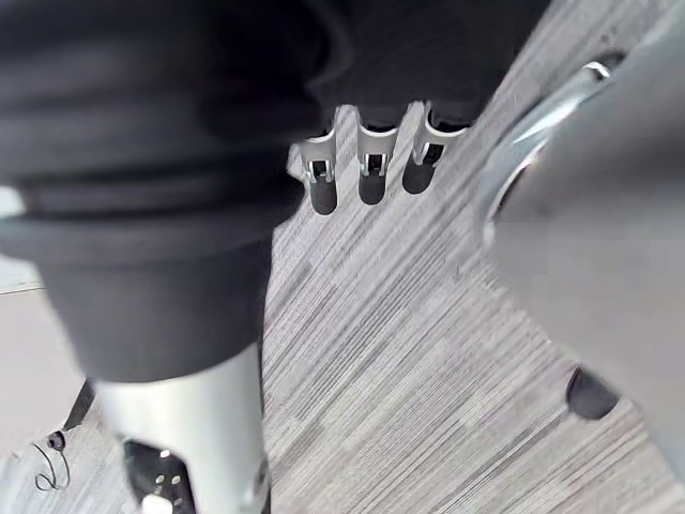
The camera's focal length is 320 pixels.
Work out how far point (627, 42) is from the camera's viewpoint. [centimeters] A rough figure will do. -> roughly 43 centimeters
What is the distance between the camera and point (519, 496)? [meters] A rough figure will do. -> roughly 0.54 meters
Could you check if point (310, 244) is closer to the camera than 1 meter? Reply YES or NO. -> YES
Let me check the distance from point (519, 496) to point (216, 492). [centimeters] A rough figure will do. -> roughly 66 centimeters
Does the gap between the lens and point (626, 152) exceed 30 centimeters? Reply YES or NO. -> NO
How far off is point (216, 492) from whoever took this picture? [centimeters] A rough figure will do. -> roughly 7 centimeters
